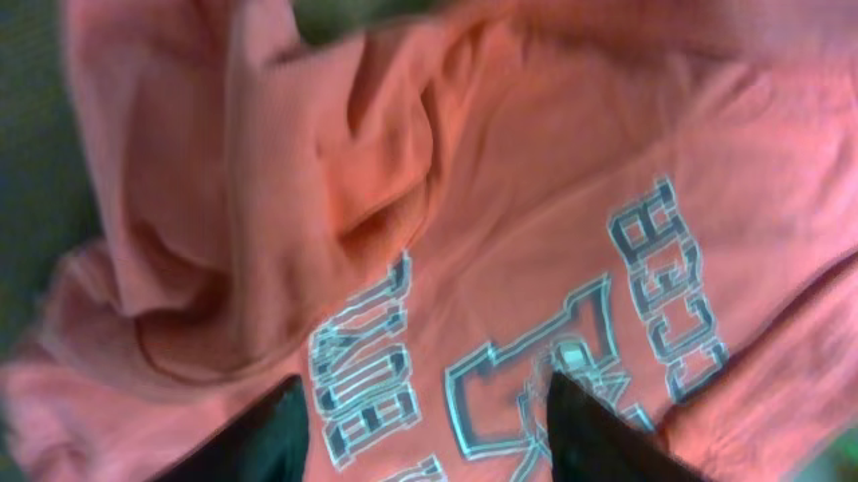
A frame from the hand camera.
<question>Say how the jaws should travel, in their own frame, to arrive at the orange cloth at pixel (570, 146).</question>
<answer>6.9 cm right, 2.0 cm up and 14.2 cm forward</answer>
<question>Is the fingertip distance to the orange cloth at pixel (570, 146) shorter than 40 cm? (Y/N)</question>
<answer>Y</answer>
